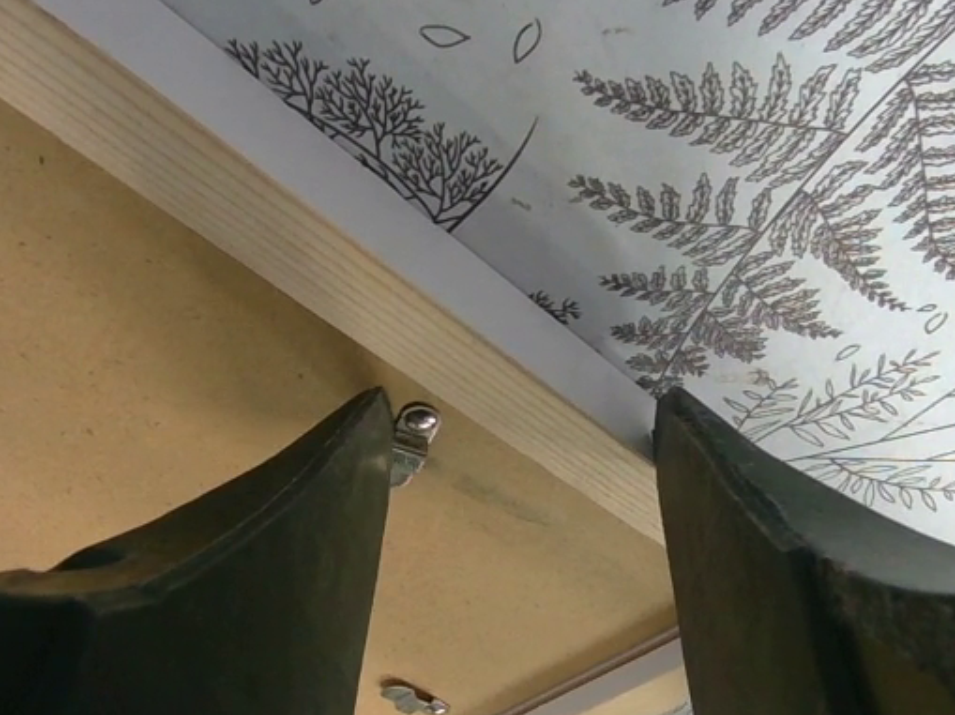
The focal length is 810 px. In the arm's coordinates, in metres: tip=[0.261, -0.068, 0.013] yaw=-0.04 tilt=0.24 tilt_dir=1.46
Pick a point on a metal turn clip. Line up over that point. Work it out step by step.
Metal turn clip: pixel (413, 428)
Going straight down, the gripper lands at: (521, 405)
Gap right in the picture ≈ -0.020 m
Gap up in the picture ≈ -0.006 m
Picture right, in the arm's axes = (cos(yaw), sin(yaw)) = (cos(-0.04), sin(-0.04)) = (0.999, -0.040)
Picture up, in the arm's axes = (-sin(yaw), cos(yaw)) = (0.040, 0.999)
Move = gap right × picture right + gap up × picture up = -0.020 × (0.999, -0.040) + (-0.006) × (0.040, 0.999) = (-0.020, -0.005) m
Target = tip + move = (0.261, -0.068) + (-0.020, -0.005) = (0.241, -0.073) m
Length of the move = √((-0.020)² + (-0.005)²) = 0.021 m
Lined up already (within 0.02 m)? 0.021 ≥ 0.02, so no
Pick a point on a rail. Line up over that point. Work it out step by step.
Rail: pixel (154, 156)
Going straight down, the gripper lands at: (521, 405)
Gap right in the picture ≈ -0.051 m
Gap up in the picture ≈ 0.053 m
Picture right, in the arm's axes = (cos(yaw), sin(yaw)) = (cos(-0.04), sin(-0.04)) = (0.999, -0.040)
Picture up, in the arm's axes = (-sin(yaw), cos(yaw)) = (0.040, 0.999)
Move = gap right × picture right + gap up × picture up = -0.051 × (0.999, -0.040) + 0.053 × (0.040, 0.999) = (-0.049, 0.055) m
Target = tip + move = (0.261, -0.068) + (-0.049, 0.055) = (0.212, -0.013) m
Length of the move = √((-0.049)² + 0.055²) = 0.074 m
Lined up already (within 0.02 m)? 0.074 ≥ 0.02, so no
